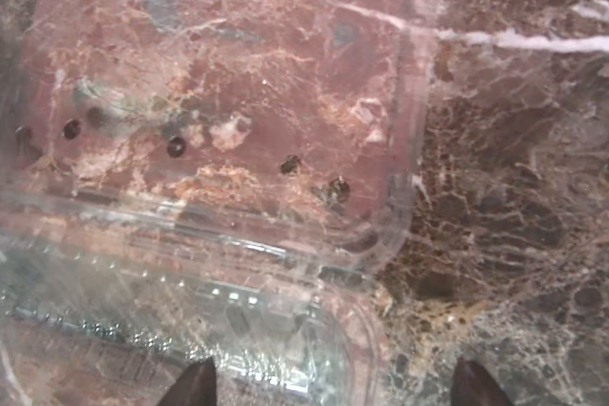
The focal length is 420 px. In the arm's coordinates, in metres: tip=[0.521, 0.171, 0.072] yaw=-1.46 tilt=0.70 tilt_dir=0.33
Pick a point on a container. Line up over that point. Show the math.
Container: pixel (170, 134)
Where the gripper would land: (360, 333)
Gap right in the picture ~ -0.075 m
Gap up in the picture ~ 0.068 m
Picture right, in the arm's axes = (cos(yaw), sin(yaw)) = (cos(-1.46), sin(-1.46)) = (0.111, -0.994)
Picture up, in the arm's axes = (-sin(yaw), cos(yaw)) = (0.994, 0.111)
Move = gap right * picture right + gap up * picture up = -0.075 * (0.111, -0.994) + 0.068 * (0.994, 0.111) = (0.059, 0.082) m
Target = tip + move = (0.521, 0.171) + (0.059, 0.082) = (0.580, 0.253) m
Distance to move = sqrt(0.059**2 + 0.082**2) = 0.101 m
Lined up before moving (within 0.02 m)? 0.101 >= 0.02, so no
